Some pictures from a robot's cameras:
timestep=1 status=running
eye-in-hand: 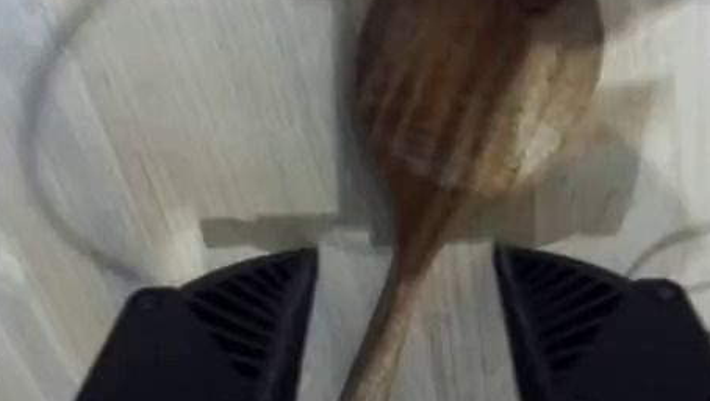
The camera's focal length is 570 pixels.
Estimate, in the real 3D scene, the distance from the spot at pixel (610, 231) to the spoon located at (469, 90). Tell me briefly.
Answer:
Estimated: 0.080 m.
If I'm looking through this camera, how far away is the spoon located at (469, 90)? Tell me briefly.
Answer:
It's 0.161 m away.
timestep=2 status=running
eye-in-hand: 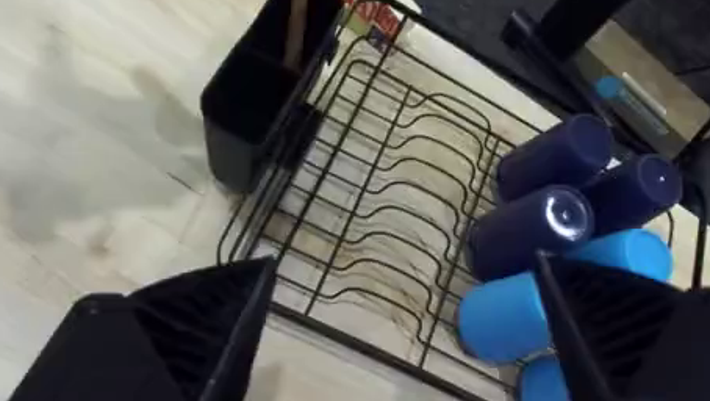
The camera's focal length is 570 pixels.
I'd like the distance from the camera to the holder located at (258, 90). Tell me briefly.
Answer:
Approximately 0.479 m.
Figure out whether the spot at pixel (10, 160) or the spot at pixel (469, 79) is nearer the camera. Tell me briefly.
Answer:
I'd say the spot at pixel (10, 160).
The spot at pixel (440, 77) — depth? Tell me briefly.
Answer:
0.629 m.
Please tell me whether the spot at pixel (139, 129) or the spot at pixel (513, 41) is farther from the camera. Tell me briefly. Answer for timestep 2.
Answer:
Farther: the spot at pixel (513, 41)
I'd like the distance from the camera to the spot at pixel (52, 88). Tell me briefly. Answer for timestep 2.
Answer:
0.507 m or so.
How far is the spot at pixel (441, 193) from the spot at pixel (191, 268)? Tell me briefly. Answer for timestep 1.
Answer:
0.098 m
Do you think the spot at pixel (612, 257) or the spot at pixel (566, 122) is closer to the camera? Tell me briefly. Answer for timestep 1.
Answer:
The spot at pixel (566, 122) is closest.
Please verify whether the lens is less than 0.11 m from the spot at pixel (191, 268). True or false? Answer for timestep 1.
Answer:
False
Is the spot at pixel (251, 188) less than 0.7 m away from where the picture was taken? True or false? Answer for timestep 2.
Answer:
True
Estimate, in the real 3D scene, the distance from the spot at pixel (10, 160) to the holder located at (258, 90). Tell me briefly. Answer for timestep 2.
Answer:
Roughly 0.203 m.
